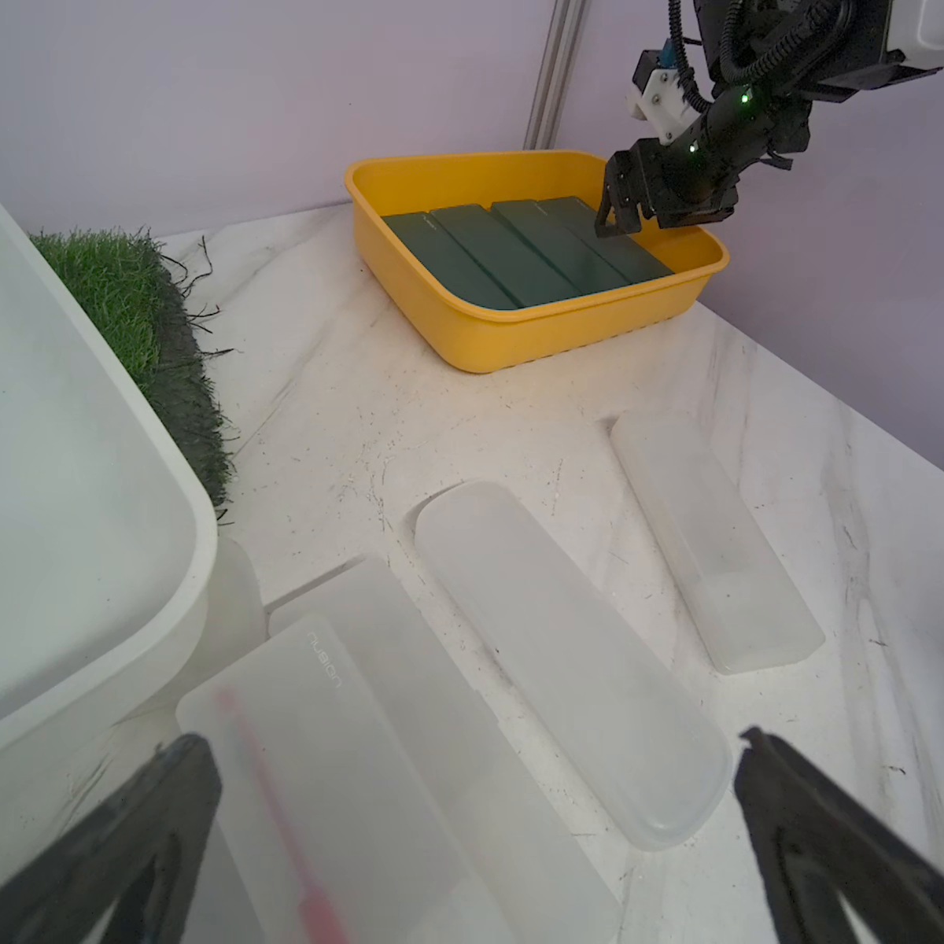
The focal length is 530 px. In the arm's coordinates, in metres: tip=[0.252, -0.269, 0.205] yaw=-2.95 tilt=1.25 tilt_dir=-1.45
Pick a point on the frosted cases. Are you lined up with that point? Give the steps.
Frosted cases: at (364, 777)
Spot straight below the gripper: (409, 897)
Error right in the image ≈ -0.022 m
Error up in the image ≈ 0.036 m
Image right, in the arm's axes = (cos(yaw), sin(yaw)) = (cos(-2.95), sin(-2.95)) = (-0.982, -0.190)
Image up, in the arm's axes = (-sin(yaw), cos(yaw)) = (0.190, -0.982)
Move = error right * image right + error up * image up = -0.022 * (-0.982, -0.190) + 0.036 * (0.190, -0.982) = (0.028, -0.031) m
New position = tip + move = (0.252, -0.269) + (0.028, -0.031) = (0.280, -0.300) m
Distance to move = sqrt(0.028^2 + (-0.031)^2) = 0.042 m
Lined up (within 0.02 m)? 0.042 >= 0.02, so no
